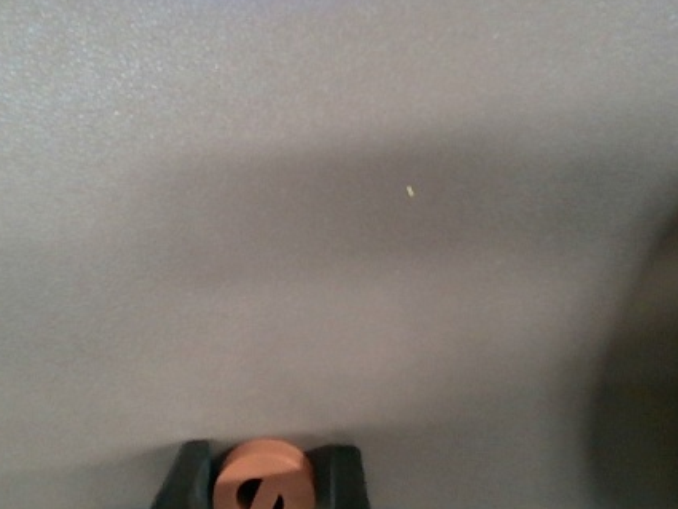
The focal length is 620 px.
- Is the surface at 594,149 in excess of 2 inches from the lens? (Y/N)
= Y
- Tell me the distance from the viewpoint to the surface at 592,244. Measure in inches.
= 5.8
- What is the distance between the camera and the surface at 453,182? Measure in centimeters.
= 14.4
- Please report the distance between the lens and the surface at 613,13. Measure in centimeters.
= 13.8
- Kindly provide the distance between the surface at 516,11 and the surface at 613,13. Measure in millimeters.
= 21
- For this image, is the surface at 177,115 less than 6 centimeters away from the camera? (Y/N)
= N
